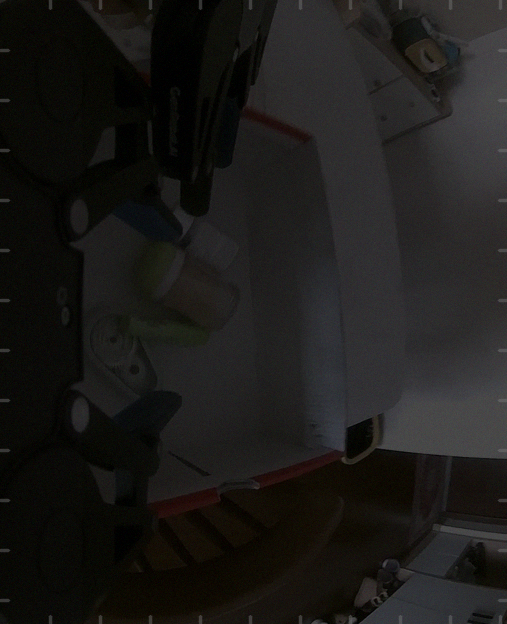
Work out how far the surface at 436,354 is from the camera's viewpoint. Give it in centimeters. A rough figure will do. 105 cm
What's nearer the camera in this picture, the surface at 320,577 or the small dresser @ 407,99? the small dresser @ 407,99
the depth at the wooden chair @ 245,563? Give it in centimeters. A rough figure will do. 29 cm
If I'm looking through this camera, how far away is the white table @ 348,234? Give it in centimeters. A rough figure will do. 46 cm
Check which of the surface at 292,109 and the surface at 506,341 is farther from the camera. the surface at 506,341
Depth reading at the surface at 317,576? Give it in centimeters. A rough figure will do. 129 cm
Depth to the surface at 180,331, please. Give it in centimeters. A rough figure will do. 25 cm
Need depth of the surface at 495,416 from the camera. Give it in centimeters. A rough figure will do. 85 cm
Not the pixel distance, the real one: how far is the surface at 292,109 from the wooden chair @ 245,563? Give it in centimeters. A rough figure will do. 59 cm
